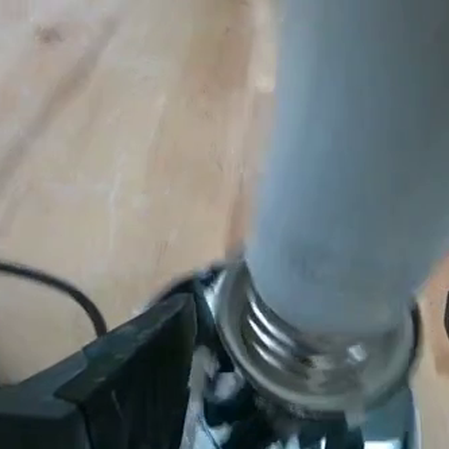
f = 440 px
Q: What is the fingertip distance to the silvery socket located at 312,357 (centimeters)?
A: 1.1
